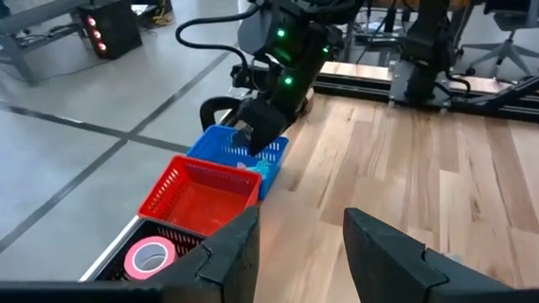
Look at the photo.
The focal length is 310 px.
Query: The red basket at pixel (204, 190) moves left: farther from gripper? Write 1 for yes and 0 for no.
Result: 1
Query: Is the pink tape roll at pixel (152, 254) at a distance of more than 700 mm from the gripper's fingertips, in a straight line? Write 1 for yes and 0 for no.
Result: 0
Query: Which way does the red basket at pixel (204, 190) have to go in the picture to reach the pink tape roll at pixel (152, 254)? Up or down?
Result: down
